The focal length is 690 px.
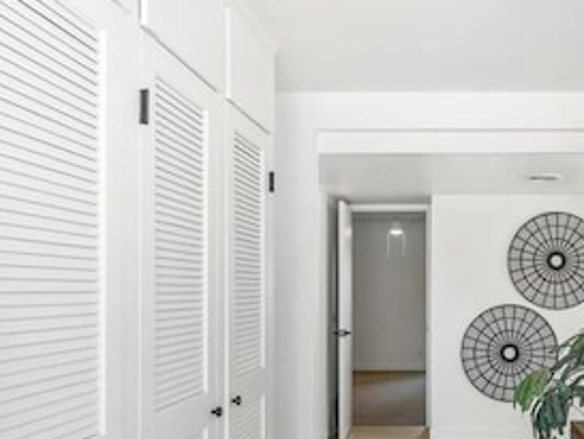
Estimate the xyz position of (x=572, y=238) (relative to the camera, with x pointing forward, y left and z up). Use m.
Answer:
(5.90, -2.50, -0.15)

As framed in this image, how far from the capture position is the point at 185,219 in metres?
2.39

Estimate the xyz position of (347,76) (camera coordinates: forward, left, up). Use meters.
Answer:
(3.98, -0.33, 0.79)

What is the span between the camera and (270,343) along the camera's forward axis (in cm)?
339

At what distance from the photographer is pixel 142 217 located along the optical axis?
2.08 m

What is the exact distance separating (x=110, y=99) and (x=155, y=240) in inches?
16.6

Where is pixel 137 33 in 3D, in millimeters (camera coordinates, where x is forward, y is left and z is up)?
(2142, 406, 509)

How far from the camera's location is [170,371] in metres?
2.23

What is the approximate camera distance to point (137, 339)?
6.63ft

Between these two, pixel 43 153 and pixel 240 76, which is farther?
pixel 240 76

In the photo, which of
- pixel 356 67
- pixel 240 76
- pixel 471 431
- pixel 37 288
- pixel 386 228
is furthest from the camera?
pixel 386 228

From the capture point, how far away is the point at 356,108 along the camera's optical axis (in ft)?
14.0

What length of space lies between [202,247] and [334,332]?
3.89 metres

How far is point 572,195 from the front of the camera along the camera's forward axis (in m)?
5.90

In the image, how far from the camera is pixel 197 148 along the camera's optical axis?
2544 mm

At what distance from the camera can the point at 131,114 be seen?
6.79ft

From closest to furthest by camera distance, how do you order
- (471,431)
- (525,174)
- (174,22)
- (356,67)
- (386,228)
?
(174,22)
(356,67)
(525,174)
(471,431)
(386,228)

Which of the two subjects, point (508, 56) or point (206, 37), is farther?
point (508, 56)

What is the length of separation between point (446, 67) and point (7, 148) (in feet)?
8.74

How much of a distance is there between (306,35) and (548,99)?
1572 mm

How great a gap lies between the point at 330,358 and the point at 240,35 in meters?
3.76

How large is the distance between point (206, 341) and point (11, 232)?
3.71 feet
